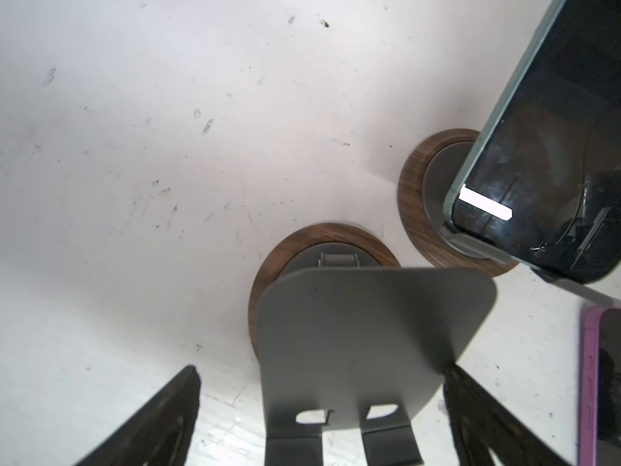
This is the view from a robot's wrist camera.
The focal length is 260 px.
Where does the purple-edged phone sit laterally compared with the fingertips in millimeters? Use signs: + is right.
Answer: +173
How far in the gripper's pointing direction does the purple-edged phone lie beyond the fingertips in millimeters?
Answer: 27
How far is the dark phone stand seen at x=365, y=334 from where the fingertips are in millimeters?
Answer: 31
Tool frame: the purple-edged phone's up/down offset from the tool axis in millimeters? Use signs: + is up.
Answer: -66
